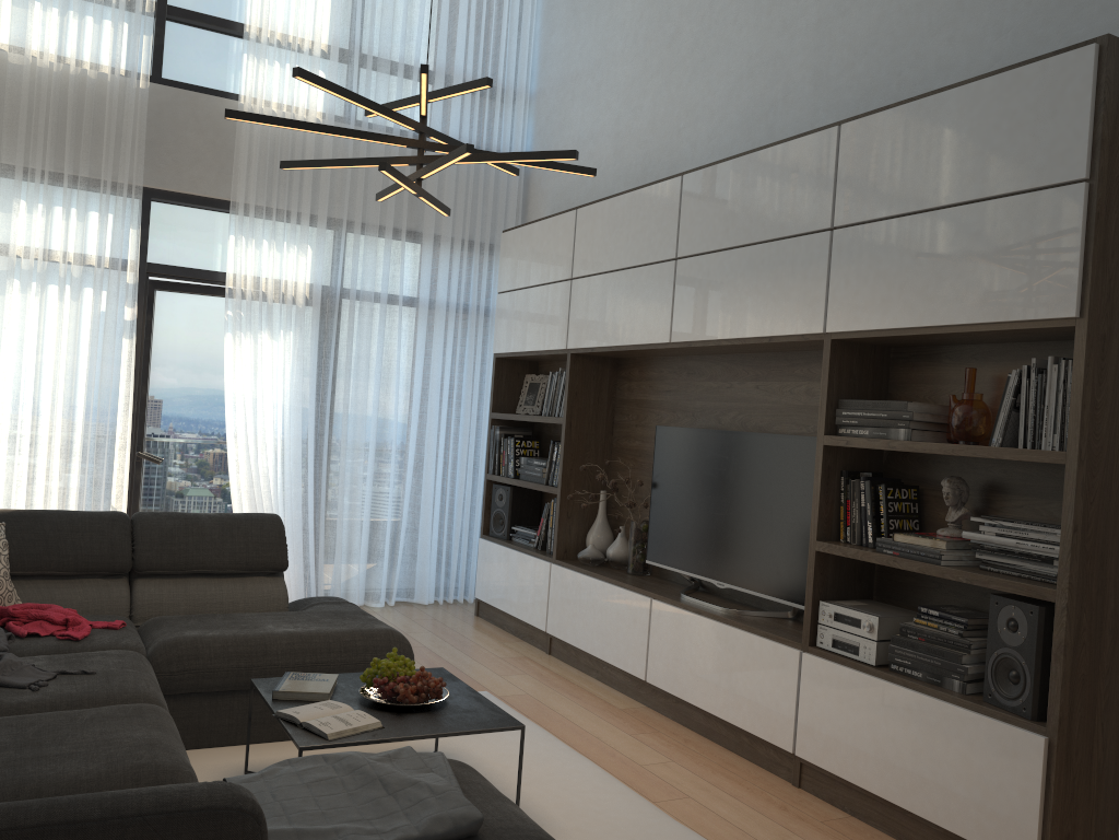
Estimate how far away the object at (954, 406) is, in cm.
333.8
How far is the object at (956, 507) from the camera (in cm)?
334.0
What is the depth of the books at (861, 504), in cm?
366.6
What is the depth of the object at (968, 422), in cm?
319.7
